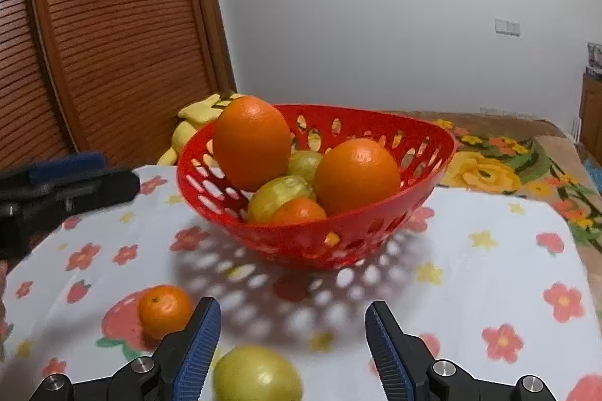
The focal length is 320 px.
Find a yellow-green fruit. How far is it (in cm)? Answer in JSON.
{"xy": [282, 189], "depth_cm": 27.0}
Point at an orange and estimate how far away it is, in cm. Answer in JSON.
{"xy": [250, 135], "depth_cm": 27.1}
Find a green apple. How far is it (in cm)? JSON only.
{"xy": [259, 390], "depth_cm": 14.9}
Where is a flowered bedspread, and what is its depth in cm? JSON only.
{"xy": [536, 168], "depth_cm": 82.9}
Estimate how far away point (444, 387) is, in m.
0.069
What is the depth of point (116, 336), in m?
0.237
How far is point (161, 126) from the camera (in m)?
1.036
